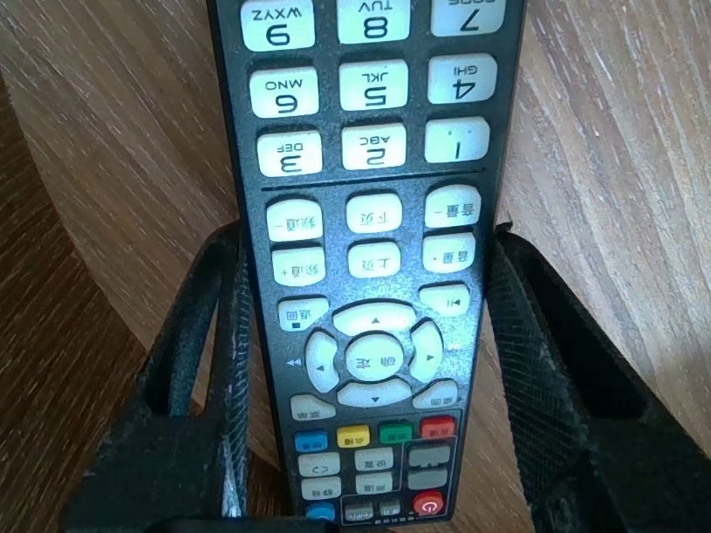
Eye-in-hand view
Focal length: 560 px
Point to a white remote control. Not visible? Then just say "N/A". N/A
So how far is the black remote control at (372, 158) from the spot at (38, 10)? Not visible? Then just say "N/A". 7.6cm
